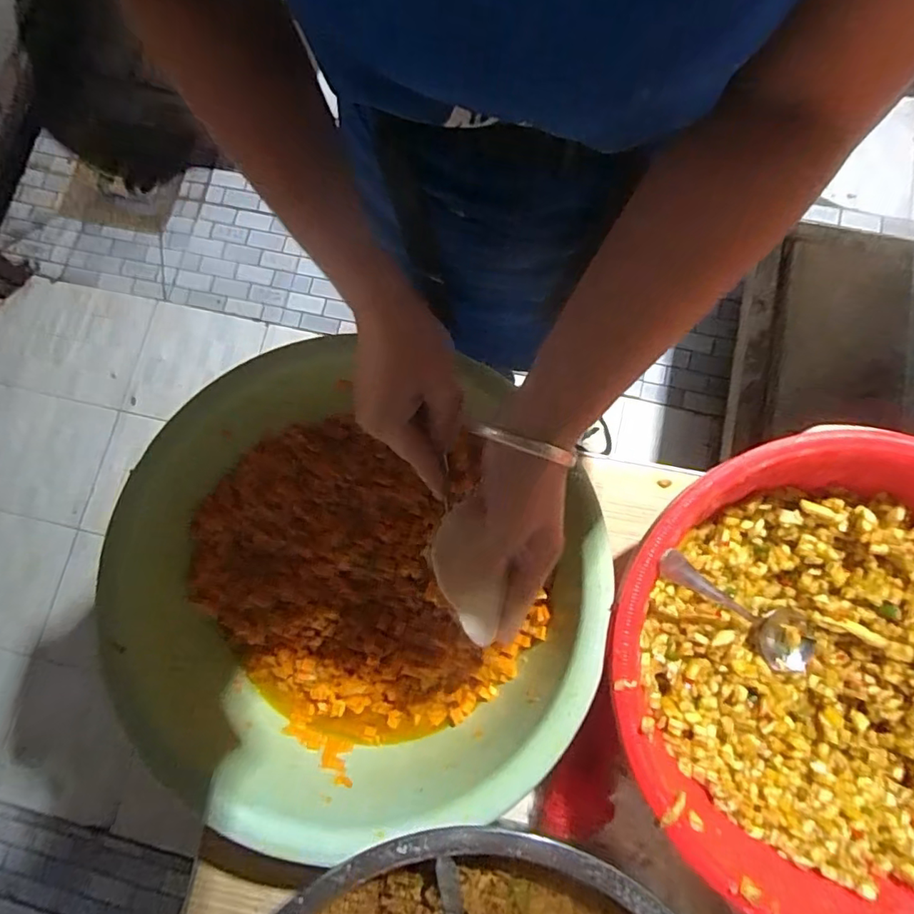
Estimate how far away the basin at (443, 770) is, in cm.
43.3
